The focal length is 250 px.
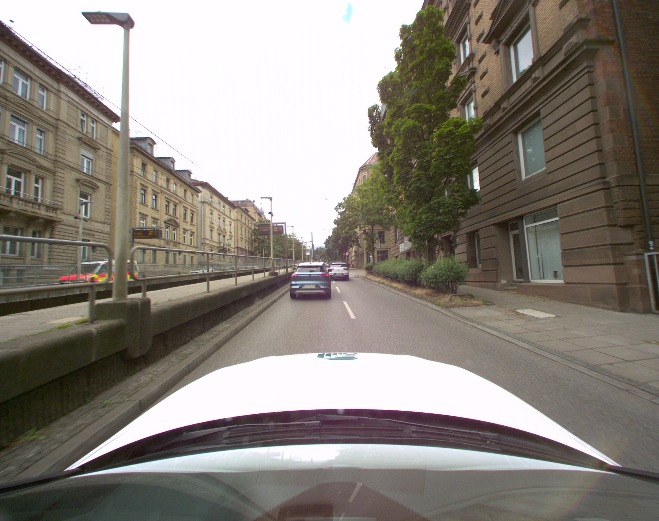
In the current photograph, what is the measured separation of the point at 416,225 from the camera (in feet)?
32.5

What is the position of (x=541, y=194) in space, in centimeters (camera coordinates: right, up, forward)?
(695, 213, 826)

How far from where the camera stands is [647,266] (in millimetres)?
6095

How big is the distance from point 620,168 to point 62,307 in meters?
12.6

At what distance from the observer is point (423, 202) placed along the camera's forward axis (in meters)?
11.3

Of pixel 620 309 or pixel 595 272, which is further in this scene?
pixel 595 272

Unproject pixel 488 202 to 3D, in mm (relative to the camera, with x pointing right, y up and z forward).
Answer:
(6846, 2474, 10950)

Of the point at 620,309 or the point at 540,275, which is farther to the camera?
the point at 540,275

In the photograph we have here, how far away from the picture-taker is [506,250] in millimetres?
10361

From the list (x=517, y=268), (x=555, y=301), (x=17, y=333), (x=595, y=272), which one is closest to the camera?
(x=17, y=333)

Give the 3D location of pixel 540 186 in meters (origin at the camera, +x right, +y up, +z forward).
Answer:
(6.96, 2.40, 8.30)

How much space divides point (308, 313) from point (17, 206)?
2298cm

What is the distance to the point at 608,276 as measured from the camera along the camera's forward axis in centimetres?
628

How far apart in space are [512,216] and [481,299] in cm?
377

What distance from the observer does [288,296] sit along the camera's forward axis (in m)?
11.3

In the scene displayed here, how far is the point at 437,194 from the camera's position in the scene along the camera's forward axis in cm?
917

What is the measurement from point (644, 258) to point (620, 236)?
0.67 m

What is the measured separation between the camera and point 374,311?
7.77 m

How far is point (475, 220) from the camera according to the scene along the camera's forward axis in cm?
1185

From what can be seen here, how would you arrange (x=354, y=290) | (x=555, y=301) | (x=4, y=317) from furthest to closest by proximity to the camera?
(x=354, y=290) > (x=555, y=301) > (x=4, y=317)

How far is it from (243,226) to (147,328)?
67.4 metres

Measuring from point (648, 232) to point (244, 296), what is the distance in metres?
10.7

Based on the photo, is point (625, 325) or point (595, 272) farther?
point (595, 272)
